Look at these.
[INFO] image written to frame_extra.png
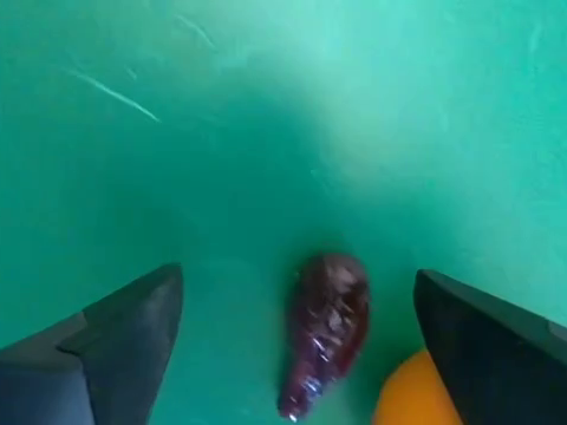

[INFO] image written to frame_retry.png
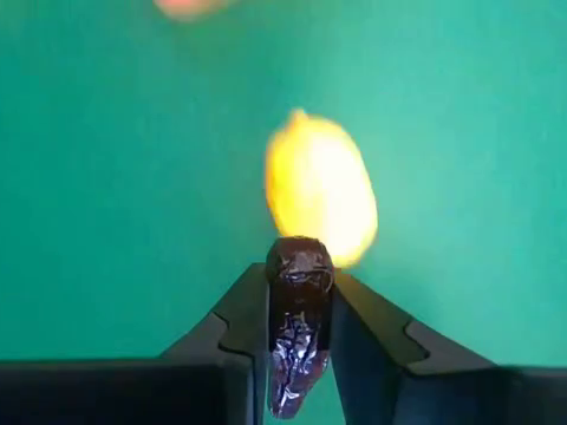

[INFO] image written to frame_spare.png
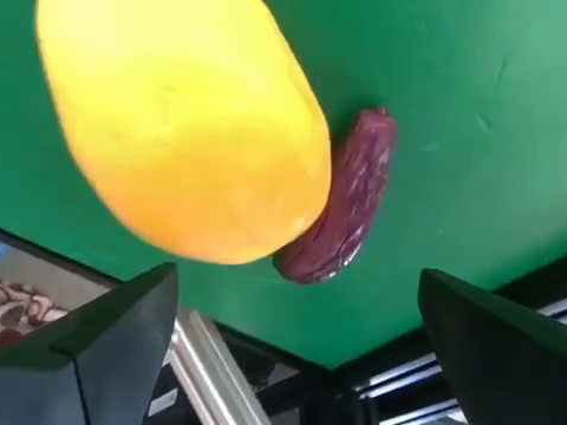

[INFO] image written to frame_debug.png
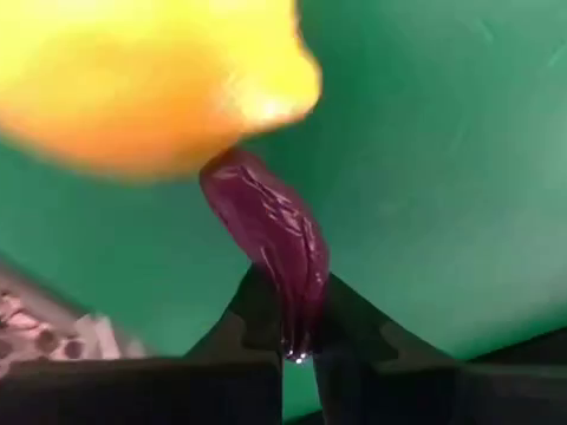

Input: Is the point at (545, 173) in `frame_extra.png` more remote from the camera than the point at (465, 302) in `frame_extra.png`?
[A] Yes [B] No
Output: A
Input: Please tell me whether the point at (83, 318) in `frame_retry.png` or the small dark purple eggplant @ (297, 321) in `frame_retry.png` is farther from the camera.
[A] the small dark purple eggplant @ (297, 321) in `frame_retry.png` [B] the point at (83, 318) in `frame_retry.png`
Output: B
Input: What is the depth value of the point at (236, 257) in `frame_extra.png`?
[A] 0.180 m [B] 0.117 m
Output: B
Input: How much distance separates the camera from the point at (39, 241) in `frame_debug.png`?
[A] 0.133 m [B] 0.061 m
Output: A
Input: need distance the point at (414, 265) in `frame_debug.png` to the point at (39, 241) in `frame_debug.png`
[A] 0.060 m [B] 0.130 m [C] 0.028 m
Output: B
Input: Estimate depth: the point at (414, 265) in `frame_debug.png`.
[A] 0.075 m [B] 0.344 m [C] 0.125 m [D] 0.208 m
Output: C
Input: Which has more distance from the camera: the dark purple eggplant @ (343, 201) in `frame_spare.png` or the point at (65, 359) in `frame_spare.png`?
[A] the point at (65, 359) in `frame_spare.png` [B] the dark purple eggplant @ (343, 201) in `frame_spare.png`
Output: B
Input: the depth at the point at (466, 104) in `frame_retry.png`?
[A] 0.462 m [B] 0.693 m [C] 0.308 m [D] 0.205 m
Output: D
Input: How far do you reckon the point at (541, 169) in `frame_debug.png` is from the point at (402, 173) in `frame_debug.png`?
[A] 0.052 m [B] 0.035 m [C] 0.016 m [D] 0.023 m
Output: B
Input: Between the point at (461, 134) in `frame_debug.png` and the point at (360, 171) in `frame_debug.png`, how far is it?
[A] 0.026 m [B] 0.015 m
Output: A
